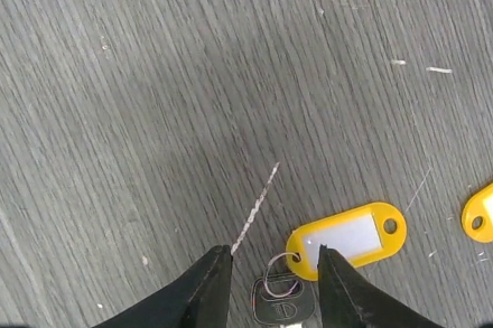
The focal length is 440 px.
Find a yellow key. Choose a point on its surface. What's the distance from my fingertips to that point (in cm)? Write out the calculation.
Where the fingertips would meet: at (273, 257), depth ~ 14.9 cm
Yellow key: at (344, 241), depth ~ 17.0 cm
Ahead = object depth - fingertip depth = 17.0 - 14.9 = 2.1 cm
Right of the fingertips ~ 2.7 cm
Down from the fingertips ~ -0.4 cm
Straight-line distance = sqrt(ahead**2 + right**2 + down**2) = sqrt(2.1**2 + 2.7**2 + (-0.4)**2) = 3.4 cm
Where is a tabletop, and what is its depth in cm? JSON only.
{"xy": [96, 99], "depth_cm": 15.3}
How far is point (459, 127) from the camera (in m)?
0.176
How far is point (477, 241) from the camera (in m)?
0.183
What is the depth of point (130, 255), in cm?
16.0
